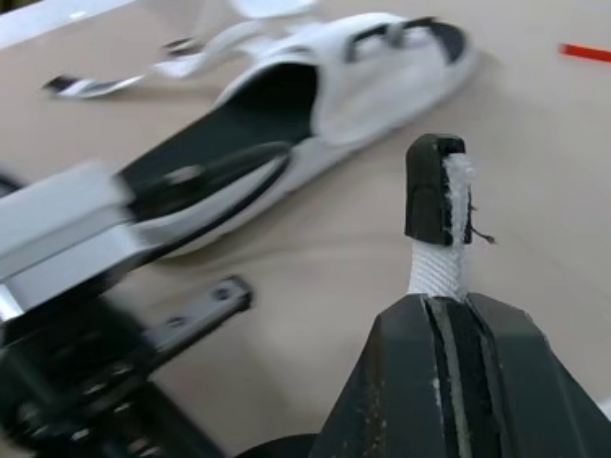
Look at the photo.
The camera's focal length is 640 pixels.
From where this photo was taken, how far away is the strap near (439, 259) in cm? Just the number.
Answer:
9.2
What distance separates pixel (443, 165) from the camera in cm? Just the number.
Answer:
9.6
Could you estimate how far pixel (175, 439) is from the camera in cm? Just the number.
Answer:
20.0
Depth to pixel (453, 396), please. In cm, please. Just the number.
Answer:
6.5
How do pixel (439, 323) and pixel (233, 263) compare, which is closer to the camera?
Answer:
pixel (439, 323)
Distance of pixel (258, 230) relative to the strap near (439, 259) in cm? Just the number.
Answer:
24.5
